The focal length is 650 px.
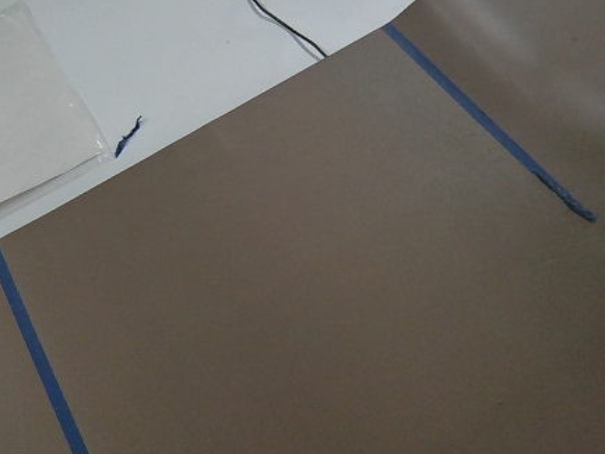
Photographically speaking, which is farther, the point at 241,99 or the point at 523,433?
the point at 241,99

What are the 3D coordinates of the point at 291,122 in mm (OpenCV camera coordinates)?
(-10, -92, 565)

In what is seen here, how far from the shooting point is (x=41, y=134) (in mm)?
708

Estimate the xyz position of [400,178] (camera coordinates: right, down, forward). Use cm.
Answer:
(7.9, -4.0, 53.2)

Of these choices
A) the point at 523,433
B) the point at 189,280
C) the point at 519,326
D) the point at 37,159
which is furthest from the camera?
the point at 37,159

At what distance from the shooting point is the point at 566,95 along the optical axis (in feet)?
1.828

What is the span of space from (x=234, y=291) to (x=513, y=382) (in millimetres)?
207

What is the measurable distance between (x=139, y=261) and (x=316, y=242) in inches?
5.58

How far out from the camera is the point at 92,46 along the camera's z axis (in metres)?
0.765

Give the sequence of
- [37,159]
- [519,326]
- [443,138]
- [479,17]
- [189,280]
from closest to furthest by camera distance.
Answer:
1. [519,326]
2. [189,280]
3. [443,138]
4. [479,17]
5. [37,159]

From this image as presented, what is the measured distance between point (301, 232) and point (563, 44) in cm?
29.4

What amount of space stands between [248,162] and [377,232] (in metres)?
0.126

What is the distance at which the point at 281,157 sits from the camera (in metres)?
0.549

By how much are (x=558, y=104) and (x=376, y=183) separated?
0.170 meters

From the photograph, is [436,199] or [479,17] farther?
[479,17]

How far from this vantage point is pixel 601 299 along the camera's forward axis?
1.557 ft

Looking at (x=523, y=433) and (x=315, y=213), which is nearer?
(x=523, y=433)

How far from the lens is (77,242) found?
52.4cm

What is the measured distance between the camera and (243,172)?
544 millimetres

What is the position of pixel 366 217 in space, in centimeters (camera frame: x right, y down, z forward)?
(5.1, -0.8, 51.7)

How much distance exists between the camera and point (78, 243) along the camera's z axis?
0.523 meters

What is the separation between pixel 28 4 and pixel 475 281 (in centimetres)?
65.8

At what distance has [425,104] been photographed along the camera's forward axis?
1.849 feet
